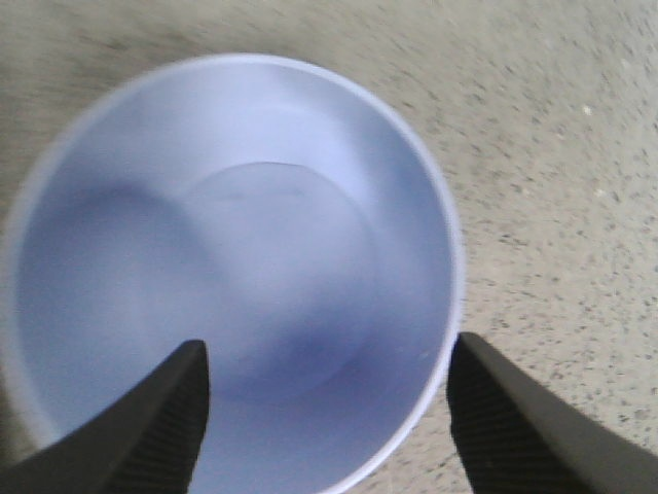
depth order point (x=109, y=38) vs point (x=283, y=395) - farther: Point (x=109, y=38)
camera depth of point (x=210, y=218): 9 inches
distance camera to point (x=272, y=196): 9 inches
